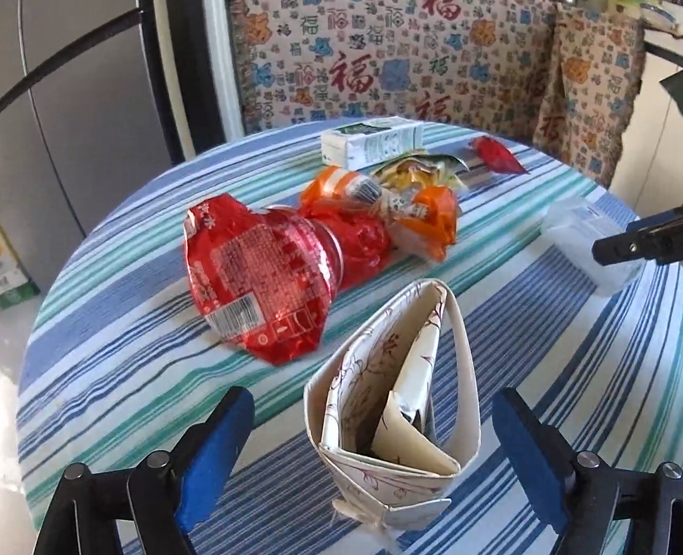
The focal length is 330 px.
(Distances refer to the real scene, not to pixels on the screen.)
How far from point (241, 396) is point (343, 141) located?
25.9 cm

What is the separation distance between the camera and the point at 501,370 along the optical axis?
148 mm

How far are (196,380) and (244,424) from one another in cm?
6.6

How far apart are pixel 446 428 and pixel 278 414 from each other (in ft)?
0.25

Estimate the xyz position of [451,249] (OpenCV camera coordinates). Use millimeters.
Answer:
(77, -21, 222)

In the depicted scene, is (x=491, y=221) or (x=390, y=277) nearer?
(x=390, y=277)

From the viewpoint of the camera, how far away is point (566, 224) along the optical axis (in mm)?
214

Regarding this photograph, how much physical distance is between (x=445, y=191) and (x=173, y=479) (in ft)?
0.65

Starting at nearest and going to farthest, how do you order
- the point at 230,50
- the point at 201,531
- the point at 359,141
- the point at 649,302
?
the point at 201,531
the point at 649,302
the point at 359,141
the point at 230,50

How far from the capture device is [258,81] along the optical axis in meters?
0.70

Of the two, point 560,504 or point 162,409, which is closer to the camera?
point 560,504

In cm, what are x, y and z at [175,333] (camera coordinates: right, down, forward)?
(-10.3, 3.2, 18.1)

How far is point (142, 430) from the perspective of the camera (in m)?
0.13

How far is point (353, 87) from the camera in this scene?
754 millimetres

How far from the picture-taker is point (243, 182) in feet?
1.06

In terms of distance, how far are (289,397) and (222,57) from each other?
77.7cm

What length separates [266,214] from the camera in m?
0.16

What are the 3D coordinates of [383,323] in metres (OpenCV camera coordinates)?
(0.012, 0.013, 0.089)

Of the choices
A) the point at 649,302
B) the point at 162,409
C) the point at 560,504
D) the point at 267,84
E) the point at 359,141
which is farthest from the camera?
the point at 267,84

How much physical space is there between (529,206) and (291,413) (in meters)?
0.27

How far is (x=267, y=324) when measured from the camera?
0.524 ft

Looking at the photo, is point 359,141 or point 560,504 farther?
point 359,141

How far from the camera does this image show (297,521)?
0.10m
